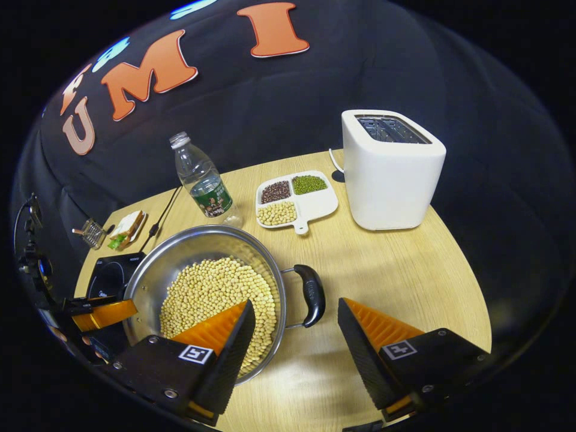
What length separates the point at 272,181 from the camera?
17.56 inches

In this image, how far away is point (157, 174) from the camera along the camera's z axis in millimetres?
596

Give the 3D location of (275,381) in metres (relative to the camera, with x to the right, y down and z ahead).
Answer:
(-0.015, 0.218, 0.151)

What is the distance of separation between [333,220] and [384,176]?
13.8 cm

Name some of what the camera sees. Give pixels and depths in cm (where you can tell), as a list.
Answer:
- white toaster (389, 168): 20.7 cm
- cooktop (110, 276)
- clear plastic bottle (201, 180)

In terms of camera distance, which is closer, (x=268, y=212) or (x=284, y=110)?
(x=268, y=212)

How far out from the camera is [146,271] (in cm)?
24.7

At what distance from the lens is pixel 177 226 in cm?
42.7

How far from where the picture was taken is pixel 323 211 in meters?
0.339

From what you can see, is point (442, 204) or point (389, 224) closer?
point (389, 224)

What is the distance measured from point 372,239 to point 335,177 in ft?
0.654

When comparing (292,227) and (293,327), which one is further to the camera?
(292,227)

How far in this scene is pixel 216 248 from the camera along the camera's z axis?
284mm

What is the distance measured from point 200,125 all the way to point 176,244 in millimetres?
428

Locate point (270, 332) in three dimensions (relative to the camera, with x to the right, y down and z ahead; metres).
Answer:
(-0.020, 0.154, 0.193)

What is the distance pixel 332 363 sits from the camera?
0.159 m

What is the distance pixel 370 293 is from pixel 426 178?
0.184 meters

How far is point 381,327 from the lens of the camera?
0.284ft
